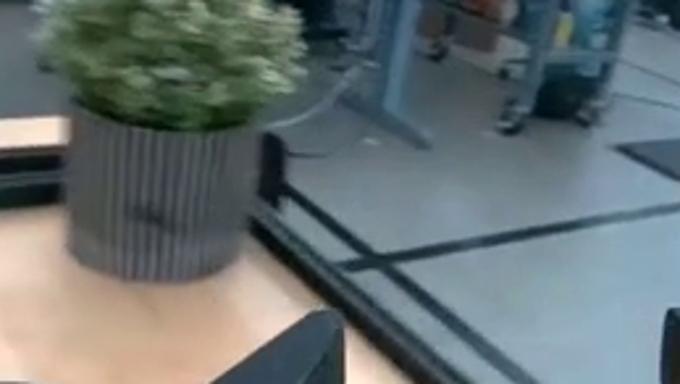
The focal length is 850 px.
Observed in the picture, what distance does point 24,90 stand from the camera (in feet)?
10.663

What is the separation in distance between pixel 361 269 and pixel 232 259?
1.764 m

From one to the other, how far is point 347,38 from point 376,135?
0.714 metres

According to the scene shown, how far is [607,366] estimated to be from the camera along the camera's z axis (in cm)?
213.3

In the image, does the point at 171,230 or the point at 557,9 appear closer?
the point at 171,230

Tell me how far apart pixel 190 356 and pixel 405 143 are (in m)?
2.919

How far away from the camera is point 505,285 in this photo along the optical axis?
2443 mm

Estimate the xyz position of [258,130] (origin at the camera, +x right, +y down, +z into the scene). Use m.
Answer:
(-0.055, -0.043, 0.594)

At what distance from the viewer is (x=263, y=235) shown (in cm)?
66.5

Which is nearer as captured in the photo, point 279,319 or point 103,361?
point 103,361

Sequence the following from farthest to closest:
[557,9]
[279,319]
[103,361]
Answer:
1. [557,9]
2. [279,319]
3. [103,361]

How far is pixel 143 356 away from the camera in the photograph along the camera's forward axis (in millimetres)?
520

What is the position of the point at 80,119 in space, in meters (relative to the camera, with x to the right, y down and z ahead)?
(-0.166, -0.047, 0.563)

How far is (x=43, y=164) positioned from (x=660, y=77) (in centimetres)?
451.3

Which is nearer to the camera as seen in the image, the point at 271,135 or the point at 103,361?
the point at 103,361

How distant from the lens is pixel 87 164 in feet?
1.878

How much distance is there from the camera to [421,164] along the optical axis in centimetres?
321.9

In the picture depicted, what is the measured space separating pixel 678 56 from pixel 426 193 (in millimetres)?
2715

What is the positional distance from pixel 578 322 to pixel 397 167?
1063mm

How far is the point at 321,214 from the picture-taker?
2677 millimetres

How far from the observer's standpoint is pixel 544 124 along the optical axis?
3.898m

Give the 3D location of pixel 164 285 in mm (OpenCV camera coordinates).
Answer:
(-120, 64, 597)

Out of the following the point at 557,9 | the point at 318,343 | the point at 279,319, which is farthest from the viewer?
the point at 557,9
